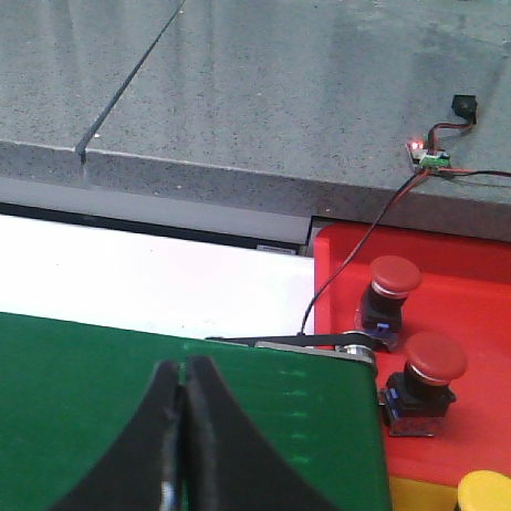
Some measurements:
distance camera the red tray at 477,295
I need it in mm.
About 503mm.
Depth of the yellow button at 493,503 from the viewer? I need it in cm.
About 27.7cm.
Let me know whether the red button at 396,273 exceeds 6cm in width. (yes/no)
No.
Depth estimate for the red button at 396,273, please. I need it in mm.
About 409mm.
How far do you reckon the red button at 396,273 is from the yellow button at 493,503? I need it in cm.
About 17.3cm.
